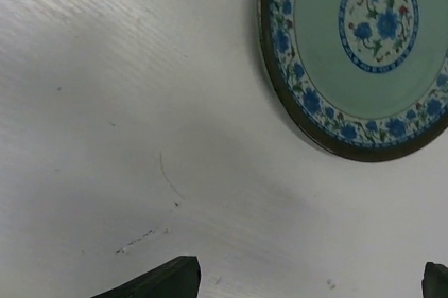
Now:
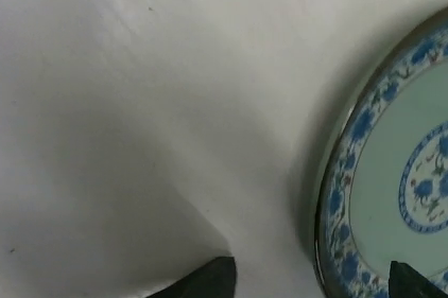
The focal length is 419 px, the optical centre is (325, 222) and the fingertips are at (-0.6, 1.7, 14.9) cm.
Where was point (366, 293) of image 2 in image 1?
[333, 125]
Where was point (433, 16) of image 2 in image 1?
out of view
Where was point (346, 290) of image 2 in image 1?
[311, 118]
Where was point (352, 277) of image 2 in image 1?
[316, 110]
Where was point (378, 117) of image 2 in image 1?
out of view
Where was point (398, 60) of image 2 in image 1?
out of view
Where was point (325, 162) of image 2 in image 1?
[259, 2]
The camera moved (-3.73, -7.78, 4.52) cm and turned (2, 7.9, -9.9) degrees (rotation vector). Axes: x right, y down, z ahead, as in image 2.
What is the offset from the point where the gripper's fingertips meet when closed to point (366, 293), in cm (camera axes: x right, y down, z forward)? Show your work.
In image 1: (333, 125)
Lens distortion: small
Without the rotation = (333, 125) rotated by (-2, -7.9, 9.9) degrees = (291, 138)
Disparity in y = 138 - 293 = -155 px
Pixels from centre = 138 - 222 = -84 px
Depth = (focal length * move down - pixels from centre * move ahead) / disparity = (419 * (-7.78) - (-84) * 4.52) / (-155) = (-3259.82 - (-379.68)) / (-155) = -2880.14 / (-155) = 18.6 cm
Right of the camera = (x - centre x) * depth / focal length = (366 - 325) * 18.6 / 419 = 1.8 cm
Down from the camera = (y - centre y) * depth / focal length = (293 - 222) * 18.6 / 419 = 3.2 cm
Offset = (right, down, depth) - fingertips = (1.8, 3.2, 18.6) - (-0.6, 1.7, 14.9) = (2.4, 1.5, 3.7) cm
Would closing now pinch that exact spot? no
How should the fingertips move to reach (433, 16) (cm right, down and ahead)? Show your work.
In image 1: out of view, so can't triangulate
Depth ~ 13.4 cm
Right of the camera = (x - centre x) * depth / focal length = (433 - 325) * 13.4 / 419 = 3.5 cm
Down from the camera = (y - centre y) * depth / focal length = (16 - 222) * 13.4 / 419 = -6.6 cm
Offset = (right, down, depth) - fingertips = (3.5, -6.6, 13.4) - (-0.6, 1.7, 14.9) = (4.1, -8.3, -1.5) cm
Would closing now pinch that exact spot? no
